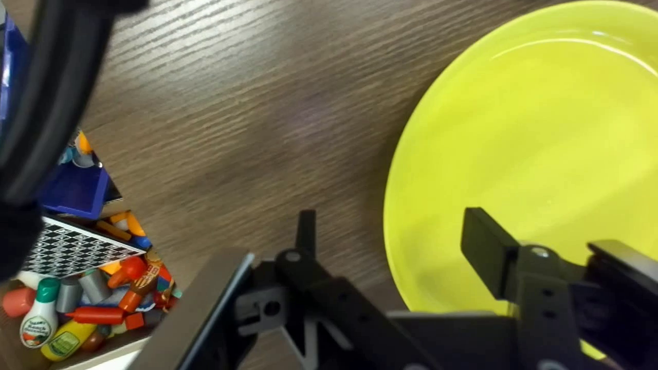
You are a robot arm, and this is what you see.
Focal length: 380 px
Query: Whats the length of the ranch dressing bottle located at x=39, y=321
Result: 5.8 inches
Query: Of the yellow plate located at x=528, y=144 and the checkered board located at x=72, y=250, which lies nearer to the camera?
Result: the yellow plate
Query: Give the 3D distance separating the yellow plate located at x=528, y=144 and the ranch dressing bottle located at x=39, y=321.
Result: 36.1 inches
Query: How much distance separates the camera from the ranch dressing bottle located at x=39, y=321?
Result: 29.3 inches
